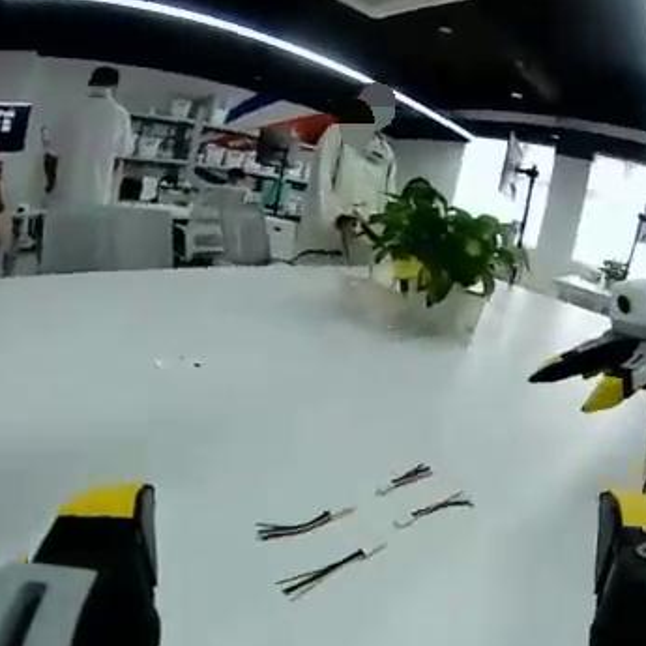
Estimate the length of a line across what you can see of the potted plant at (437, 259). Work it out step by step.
Real size ≈ 31.8 cm
Opposite edges: (380, 212), (484, 298)
Size in pixels = √((484 - 380)² + (298 - 212)²) = 135 px
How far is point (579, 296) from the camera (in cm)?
320.4
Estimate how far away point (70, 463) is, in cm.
26.9
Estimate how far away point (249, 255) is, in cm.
267.0
